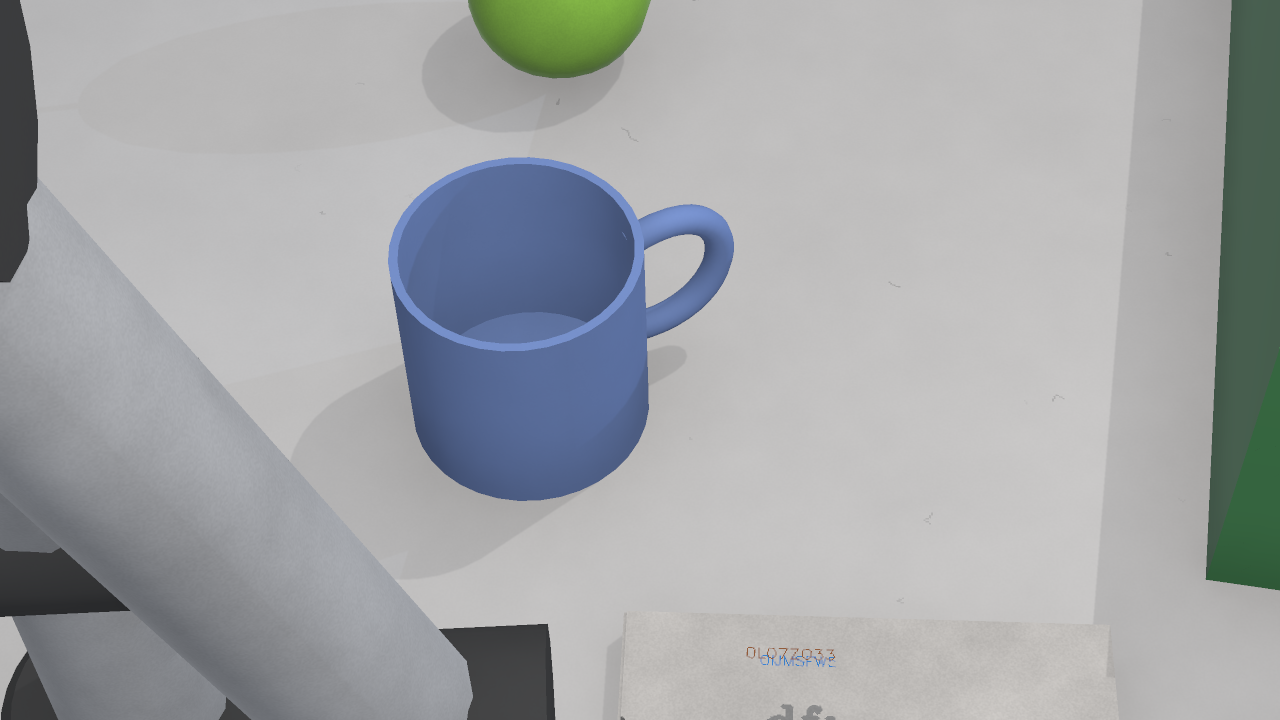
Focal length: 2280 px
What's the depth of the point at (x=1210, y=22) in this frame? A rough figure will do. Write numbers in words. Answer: eight hundred ninety-four millimetres
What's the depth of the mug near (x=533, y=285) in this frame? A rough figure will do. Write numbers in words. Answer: seven hundred ninety-three millimetres
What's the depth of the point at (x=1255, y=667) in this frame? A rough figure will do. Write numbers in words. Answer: seven hundred fourteen millimetres
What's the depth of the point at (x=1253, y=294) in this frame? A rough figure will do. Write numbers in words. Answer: seven hundred thirteen millimetres
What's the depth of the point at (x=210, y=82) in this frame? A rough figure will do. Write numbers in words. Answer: eight hundred eighty-five millimetres
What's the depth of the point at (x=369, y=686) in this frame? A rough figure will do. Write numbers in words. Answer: five hundred fifty-eight millimetres
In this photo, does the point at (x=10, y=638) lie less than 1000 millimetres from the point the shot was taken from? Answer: yes
